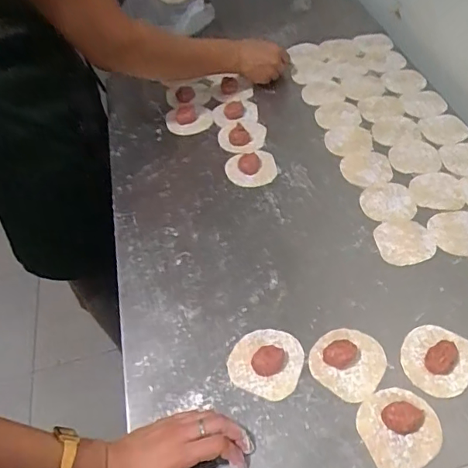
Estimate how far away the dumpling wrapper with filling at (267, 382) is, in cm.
55.6
